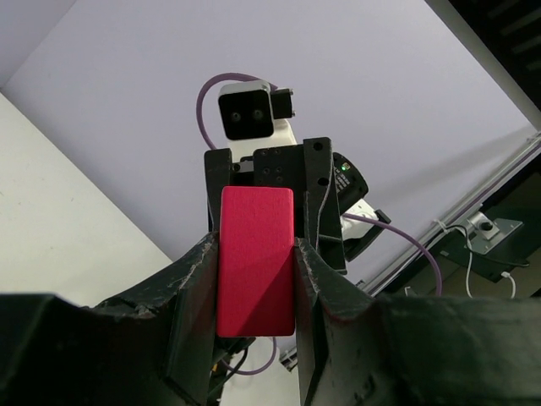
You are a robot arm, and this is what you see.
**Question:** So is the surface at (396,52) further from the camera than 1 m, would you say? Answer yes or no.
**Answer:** No.

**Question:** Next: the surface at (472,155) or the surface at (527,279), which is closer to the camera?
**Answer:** The surface at (527,279).

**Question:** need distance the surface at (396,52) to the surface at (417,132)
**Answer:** 0.197 m.

